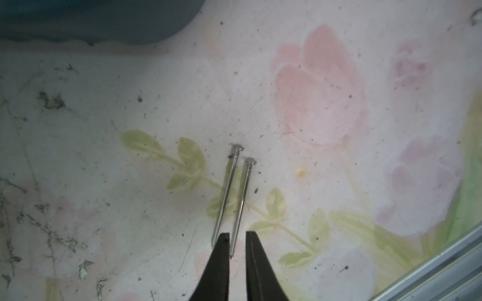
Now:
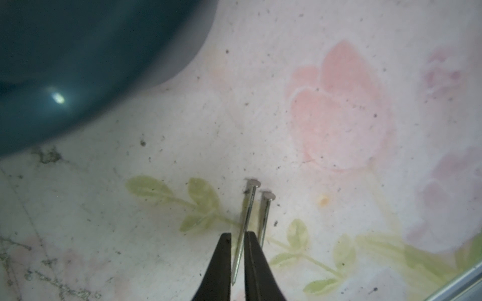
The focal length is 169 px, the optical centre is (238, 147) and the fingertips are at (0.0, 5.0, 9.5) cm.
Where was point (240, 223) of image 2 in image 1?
[224, 187]
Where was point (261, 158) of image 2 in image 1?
[246, 126]
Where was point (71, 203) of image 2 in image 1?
[68, 150]
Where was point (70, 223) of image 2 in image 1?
[66, 170]
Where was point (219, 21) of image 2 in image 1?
out of view
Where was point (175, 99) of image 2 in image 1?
[172, 61]
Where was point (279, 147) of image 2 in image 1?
[263, 116]
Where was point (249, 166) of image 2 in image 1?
[235, 132]
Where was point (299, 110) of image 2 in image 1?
[282, 83]
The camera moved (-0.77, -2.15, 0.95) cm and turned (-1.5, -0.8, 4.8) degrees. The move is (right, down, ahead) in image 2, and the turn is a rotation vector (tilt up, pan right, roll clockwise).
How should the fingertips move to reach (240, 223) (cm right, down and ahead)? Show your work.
In image 1: (224, 187)
Lens distortion: small
Without the rotation = (224, 187) rotated by (1.5, 0.8, -4.8) degrees = (230, 183)
Parallax in y = 183 − 223 = -40 px
Pixels from centre = 183 − 147 = 36 px
Depth = (focal length × move down − pixels from centre × move ahead) / parallax = (169 × (-2.15) − 36 × 0.95) / (-40) = (-363.35 − 34.2) / (-40) = -397.55 / (-40) = 9.9 cm
Right of the camera ≈ 0.1 cm
Down from the camera ≈ 4.2 cm
Offset = (right, down, depth) − fingertips = (0.1, 4.2, 9.9) − (0.0, 5.0, 9.5) = (0.1, -0.8, 0.4) cm
Is that point where the fingertips would close? maybe
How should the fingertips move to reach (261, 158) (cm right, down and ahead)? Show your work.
In image 1: (246, 126)
Lens distortion: small
Without the rotation = (246, 126) rotated by (1.5, 0.8, -4.8) degrees = (246, 121)
Parallax in y = 121 − 158 = -37 px
Pixels from centre = 121 − 147 = -26 px
Depth = (focal length × move down − pixels from centre × move ahead) / parallax = (169 × (-2.15) − (-26) × 0.95) / (-37) = (-363.35 − (-24.7)) / (-37) = -338.65 / (-37) = 9.2 cm
Right of the camera = (x − centre x) × depth / focal length = (261 − 238) × 9.2 / 169 = 1.3 cm
Down from the camera = (y − centre y) × depth / focal length = (158 − 147) × 9.2 / 169 = 0.6 cm
Offset = (right, down, depth) − fingertips = (1.3, 0.6, 9.2) − (0.0, 5.0, 9.5) = (1.3, -4.4, -0.3) cm
Is that point where the fingertips would close? no
